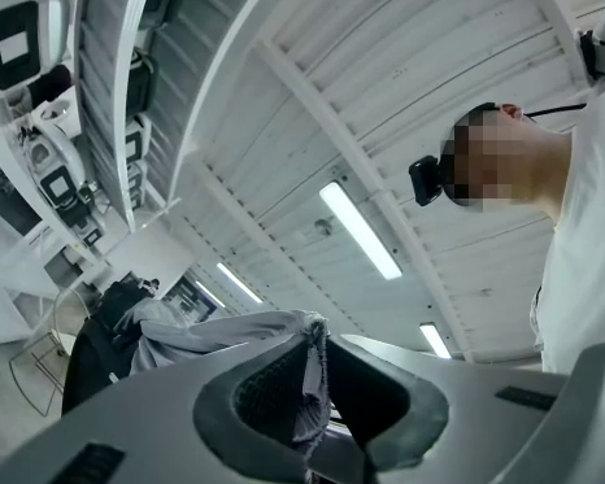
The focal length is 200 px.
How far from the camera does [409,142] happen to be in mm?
1344

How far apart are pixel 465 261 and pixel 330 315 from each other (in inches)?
95.66

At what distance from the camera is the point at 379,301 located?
2.81 m

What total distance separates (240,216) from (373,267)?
1995 mm

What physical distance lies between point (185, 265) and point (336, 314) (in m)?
3.79

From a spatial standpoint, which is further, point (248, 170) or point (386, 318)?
point (386, 318)

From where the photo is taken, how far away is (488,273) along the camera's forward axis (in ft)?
5.31

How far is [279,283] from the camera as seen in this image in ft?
12.27

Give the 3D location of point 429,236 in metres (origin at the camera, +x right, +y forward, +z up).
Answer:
(1.283, 1.769, 0.050)

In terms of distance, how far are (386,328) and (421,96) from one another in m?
3.49

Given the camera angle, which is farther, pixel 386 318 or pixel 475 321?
pixel 386 318

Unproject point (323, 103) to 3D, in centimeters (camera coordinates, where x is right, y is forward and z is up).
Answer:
(16.4, 139.5, 113.9)

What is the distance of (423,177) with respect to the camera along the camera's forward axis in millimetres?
324

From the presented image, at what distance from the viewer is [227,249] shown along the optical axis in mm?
3869

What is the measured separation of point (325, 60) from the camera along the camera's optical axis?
121.2 cm

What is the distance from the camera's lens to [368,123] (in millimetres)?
1409

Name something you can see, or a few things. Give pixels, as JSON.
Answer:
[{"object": "fabric", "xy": [313, 366]}]

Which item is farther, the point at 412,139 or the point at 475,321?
the point at 475,321
